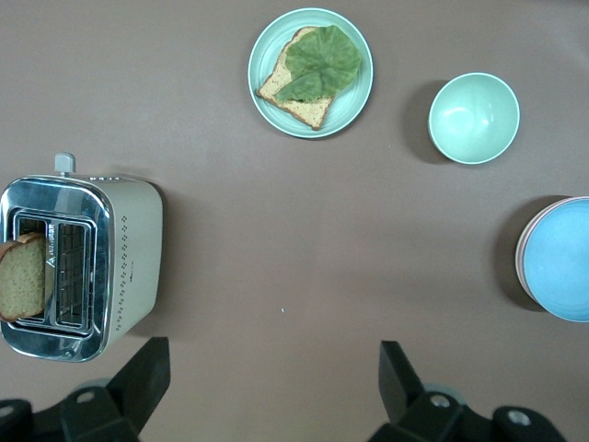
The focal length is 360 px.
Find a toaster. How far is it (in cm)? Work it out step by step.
Pixel: (101, 223)
Opposite edges: (81, 175), (81, 361)
Size in the image = 361 − 175 = 186 px
True size ≈ 25.3 cm
Depth = focal length × true size ÷ size in the image = 360 × 25.3 ÷ 186 = 49.0 cm
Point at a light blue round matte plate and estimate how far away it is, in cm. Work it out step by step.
Pixel: (351, 100)
Opposite edges: (248, 73), (373, 73)
Size in the image = 373 − 248 = 125 px
True size ≈ 19.9 cm
Depth = focal length × true size ÷ size in the image = 360 × 19.9 ÷ 125 = 57.3 cm
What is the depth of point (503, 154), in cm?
58.8
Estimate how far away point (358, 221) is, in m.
0.61
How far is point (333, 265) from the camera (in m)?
0.62
